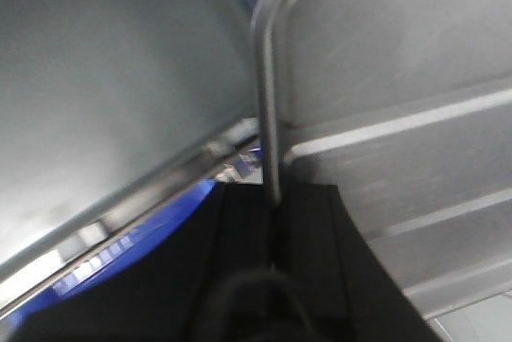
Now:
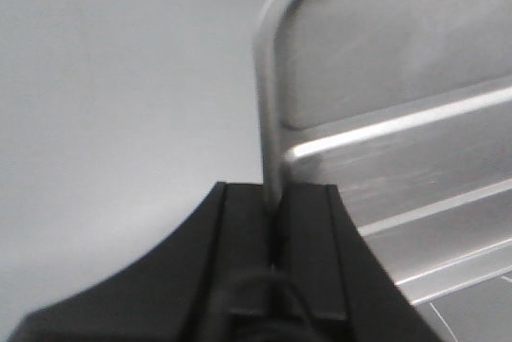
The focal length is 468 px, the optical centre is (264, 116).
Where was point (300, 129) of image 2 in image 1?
[299, 127]
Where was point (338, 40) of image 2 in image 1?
[335, 32]
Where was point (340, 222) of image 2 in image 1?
on the gripper
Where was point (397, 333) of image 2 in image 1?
on the gripper
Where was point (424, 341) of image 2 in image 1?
on the gripper
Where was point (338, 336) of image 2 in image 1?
on the gripper
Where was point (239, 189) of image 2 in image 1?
on the gripper
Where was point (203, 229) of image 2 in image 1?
on the gripper
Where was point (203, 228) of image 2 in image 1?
on the gripper
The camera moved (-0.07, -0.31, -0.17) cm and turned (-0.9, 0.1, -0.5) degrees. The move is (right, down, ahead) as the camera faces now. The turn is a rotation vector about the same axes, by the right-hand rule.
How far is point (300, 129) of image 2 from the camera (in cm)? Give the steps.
In image 1: (299, 127)
Lens distortion: small
Without the rotation = (299, 127) rotated by (0.9, -0.1, 0.5) degrees = (298, 120)
Parallax in y = 120 − 129 = -9 px, too small to triangulate
Depth ≈ 11.3 cm
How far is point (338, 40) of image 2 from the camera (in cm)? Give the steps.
In image 1: (335, 32)
Lens distortion: small
Without the rotation = (335, 32) rotated by (0.9, -0.1, 0.5) degrees = (335, 25)
Parallax in y = 25 − 40 = -15 px
Pixels from centre = 25 − 116 = -91 px
Depth = (focal length × move down − pixels from centre × move ahead) ÷ parallax = (468 × (-0.31) − (-91) × (-0.17)) ÷ (-15) = (-145.08 − 15.47) ÷ (-15) = -160.55 ÷ (-15) = 10.7 cm
